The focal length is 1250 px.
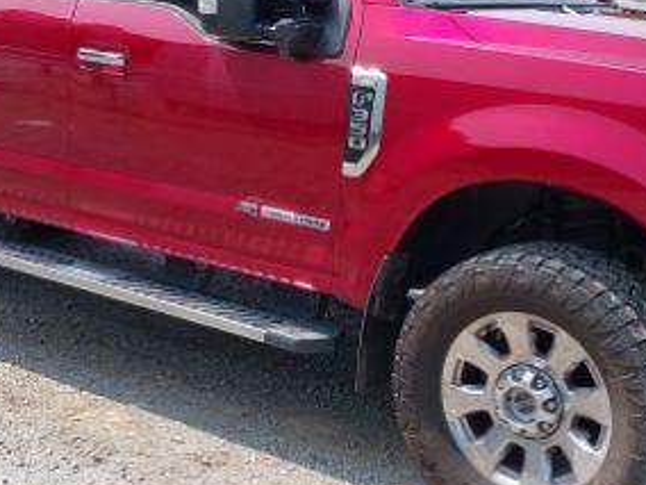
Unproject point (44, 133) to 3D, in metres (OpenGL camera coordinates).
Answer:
(-1.09, 0.43, -4.89)

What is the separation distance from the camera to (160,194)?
4579 millimetres

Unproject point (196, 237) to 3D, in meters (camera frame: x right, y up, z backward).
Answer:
(-0.46, 0.02, -4.53)

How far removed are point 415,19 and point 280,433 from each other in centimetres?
165

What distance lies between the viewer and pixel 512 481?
152 inches

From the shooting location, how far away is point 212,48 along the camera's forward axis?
4.30 metres

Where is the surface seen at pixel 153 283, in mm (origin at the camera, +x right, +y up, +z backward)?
(-645, -154, -4778)

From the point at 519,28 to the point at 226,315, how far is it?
139 centimetres

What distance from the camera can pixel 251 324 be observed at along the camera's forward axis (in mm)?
4221

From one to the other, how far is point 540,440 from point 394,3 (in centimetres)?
145

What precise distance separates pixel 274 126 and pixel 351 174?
0.34 meters

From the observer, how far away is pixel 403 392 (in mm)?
3981

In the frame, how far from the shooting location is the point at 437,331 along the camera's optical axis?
12.7ft

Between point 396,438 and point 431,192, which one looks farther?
point 396,438

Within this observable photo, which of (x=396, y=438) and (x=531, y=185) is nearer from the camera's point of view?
(x=531, y=185)

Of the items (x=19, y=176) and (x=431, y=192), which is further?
(x=19, y=176)

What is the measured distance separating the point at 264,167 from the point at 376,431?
3.82ft

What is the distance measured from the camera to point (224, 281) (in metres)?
5.22

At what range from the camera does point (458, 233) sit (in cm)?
428

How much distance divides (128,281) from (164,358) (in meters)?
0.77

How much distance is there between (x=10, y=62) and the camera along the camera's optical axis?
492 cm
